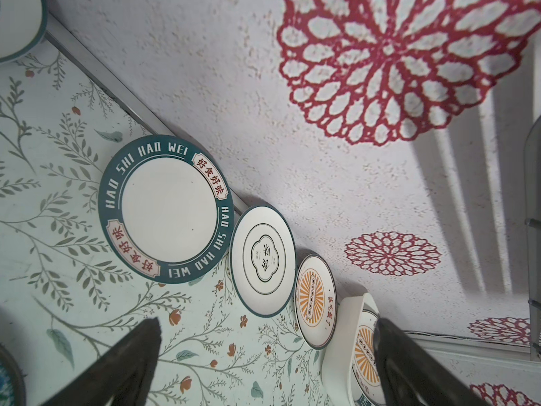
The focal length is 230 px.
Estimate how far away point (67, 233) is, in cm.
22.2
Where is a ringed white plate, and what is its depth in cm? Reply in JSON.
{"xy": [315, 296], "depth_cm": 51.1}
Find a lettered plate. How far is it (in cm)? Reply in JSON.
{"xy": [164, 195], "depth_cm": 30.2}
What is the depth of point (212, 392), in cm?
29.8
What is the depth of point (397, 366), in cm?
7.8
